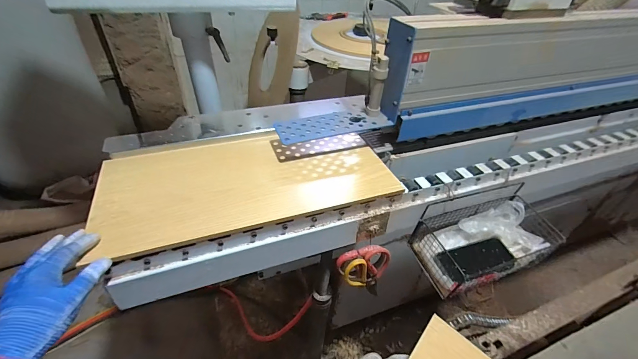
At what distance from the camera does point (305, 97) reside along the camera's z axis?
1.17 meters

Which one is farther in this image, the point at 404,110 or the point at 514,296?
the point at 514,296

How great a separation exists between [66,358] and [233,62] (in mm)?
1728

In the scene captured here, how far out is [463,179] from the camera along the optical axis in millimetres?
594

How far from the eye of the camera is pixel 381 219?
0.56 metres

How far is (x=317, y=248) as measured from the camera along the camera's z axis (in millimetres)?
568

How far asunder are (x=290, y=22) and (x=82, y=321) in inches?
53.06

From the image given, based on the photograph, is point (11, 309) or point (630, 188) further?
point (630, 188)

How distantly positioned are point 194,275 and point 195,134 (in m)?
0.29

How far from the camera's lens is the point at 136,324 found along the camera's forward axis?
1.15 metres

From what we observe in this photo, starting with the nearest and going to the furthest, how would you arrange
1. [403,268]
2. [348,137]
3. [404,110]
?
1. [404,110]
2. [348,137]
3. [403,268]

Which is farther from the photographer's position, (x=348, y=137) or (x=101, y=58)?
(x=101, y=58)

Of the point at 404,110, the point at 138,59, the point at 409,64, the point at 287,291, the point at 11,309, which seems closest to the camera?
the point at 11,309

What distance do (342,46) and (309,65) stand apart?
0.22 m

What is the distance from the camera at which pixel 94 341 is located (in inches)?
44.52

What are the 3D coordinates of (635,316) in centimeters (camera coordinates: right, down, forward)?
(62.4, 27.1, 60.1)

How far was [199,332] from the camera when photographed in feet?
3.87

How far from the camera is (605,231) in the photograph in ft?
5.19

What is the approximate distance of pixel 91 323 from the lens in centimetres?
116.8

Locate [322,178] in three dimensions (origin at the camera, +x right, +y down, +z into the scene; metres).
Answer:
(0.007, -0.003, 0.571)

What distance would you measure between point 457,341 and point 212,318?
1006 millimetres

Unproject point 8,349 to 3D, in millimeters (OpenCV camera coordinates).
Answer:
(-307, 168, 300)

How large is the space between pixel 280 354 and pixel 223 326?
0.25m
